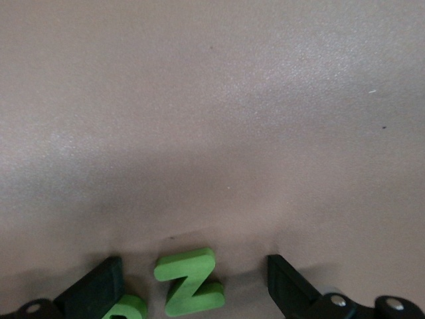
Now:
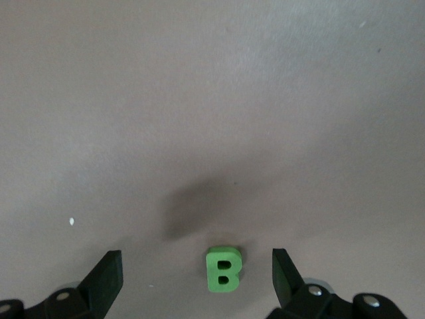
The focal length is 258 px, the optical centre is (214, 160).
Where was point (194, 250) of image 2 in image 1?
hidden
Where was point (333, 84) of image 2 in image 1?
[321, 150]
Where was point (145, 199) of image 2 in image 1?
[51, 226]
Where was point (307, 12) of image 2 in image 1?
[313, 57]
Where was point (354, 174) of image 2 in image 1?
[320, 266]
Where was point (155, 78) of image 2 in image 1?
[106, 78]
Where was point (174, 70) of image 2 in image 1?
[133, 76]
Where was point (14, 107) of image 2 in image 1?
out of view
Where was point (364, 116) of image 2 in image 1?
[349, 200]
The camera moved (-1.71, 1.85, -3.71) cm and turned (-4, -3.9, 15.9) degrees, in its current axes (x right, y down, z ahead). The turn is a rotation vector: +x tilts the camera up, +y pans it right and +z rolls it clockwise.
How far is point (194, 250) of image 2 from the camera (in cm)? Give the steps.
Match in image 1: hidden, so can't triangulate
Depth by eye ≈ 18.5 cm
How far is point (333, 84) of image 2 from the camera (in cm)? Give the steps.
Match in image 1: (321, 150)
Lens distortion: small
With the camera's turn undone = (321, 150) rotated by (4, 3.9, -15.9) degrees = (333, 99)
Shift in y = 99 − 84 = 15 px
Pixels from centre = 99 − 160 = -61 px
Depth = (focal length × move down − pixels from centre × move ahead) / shift = (258 × 1.85 − (-61) × (-3.71)) / 15 = (477.3 − 226.31) / 15 = 250.99 / 15 = 16.7 cm
